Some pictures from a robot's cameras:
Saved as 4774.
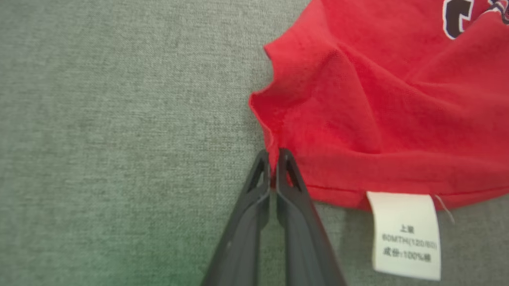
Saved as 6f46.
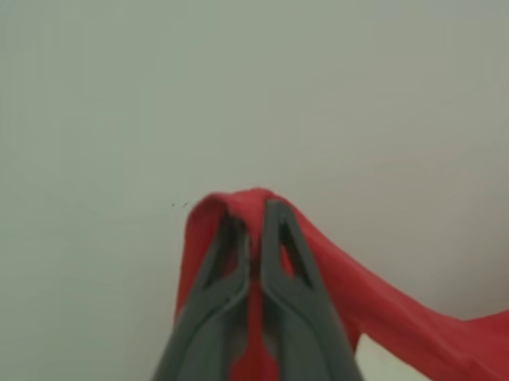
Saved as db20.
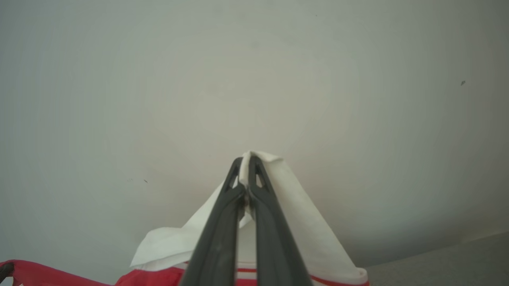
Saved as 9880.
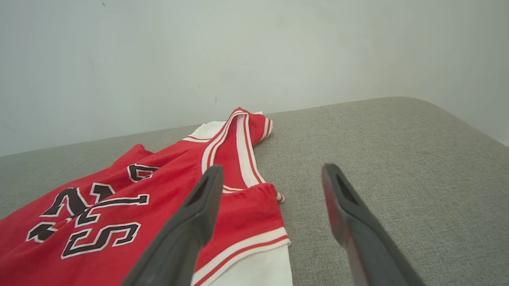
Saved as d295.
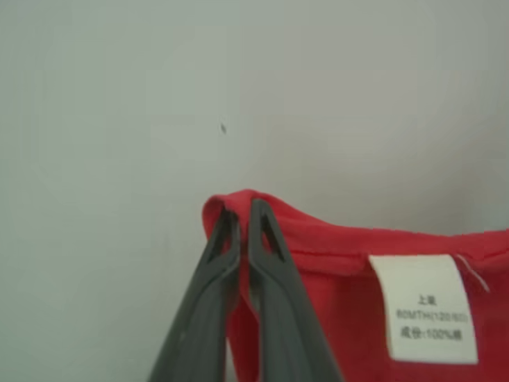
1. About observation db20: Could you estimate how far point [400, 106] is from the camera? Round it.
Around 30 cm
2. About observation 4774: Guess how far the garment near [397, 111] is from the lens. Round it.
Around 11 cm
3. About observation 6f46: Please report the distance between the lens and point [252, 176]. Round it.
Around 25 cm
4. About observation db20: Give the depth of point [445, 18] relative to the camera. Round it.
Around 25 cm
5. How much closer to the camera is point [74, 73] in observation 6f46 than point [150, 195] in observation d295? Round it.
7 cm
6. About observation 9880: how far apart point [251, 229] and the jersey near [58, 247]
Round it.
Around 18 cm
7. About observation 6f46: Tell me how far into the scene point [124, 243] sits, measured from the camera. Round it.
Around 24 cm
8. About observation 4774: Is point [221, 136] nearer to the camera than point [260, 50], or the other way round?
Point [221, 136]
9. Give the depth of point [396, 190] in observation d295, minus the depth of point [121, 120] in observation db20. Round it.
7 cm
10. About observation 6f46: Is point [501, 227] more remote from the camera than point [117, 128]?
Yes
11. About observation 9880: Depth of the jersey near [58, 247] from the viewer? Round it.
Around 24 cm
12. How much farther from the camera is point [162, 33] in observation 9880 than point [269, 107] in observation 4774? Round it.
46 cm
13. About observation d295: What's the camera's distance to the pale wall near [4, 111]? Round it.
Around 23 cm
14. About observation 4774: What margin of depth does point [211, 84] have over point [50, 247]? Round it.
Around 3 cm
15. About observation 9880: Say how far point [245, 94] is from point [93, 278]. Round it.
Around 48 cm
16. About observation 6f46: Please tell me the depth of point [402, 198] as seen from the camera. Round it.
Around 28 cm
